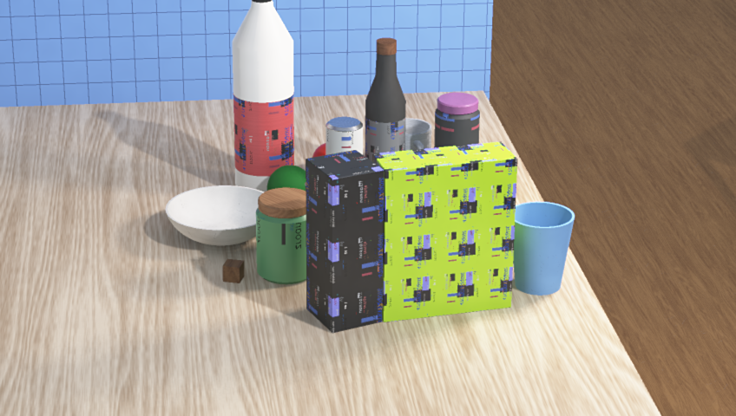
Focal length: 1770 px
**Length of the jar at (281, 236)?**
0.13 metres

**how wide the jar at (281, 236) is?**
0.07 metres

**depth from camera for the box at (447, 230)**
2.22 metres

**how wide is the box at (447, 230), more than 0.08 metres? Return a boolean.**
true

**Depth estimate for the bowl, please.**
2.53 metres

**Find the real distance, not the image one, between the bowl at (215, 214) and the jar at (281, 236).**
0.25 metres

**I'd like the distance from the camera to the jar at (281, 236).**
2.31 metres

